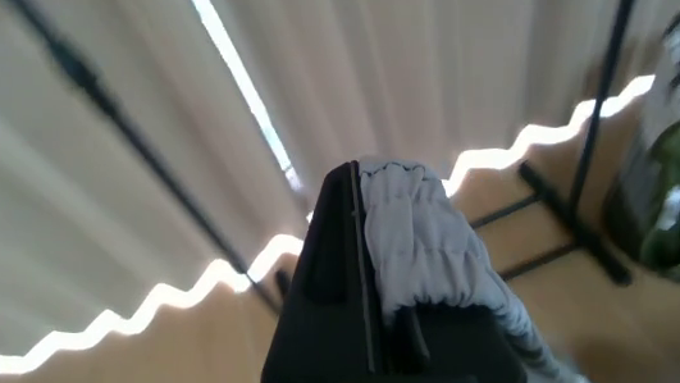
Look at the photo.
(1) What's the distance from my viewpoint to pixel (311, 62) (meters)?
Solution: 0.843 m
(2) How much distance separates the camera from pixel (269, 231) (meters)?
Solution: 1.156 m
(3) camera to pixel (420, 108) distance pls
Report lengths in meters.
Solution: 1.001 m
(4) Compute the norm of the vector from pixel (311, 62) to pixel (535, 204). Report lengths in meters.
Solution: 0.696 m
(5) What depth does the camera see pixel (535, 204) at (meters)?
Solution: 1.101 m
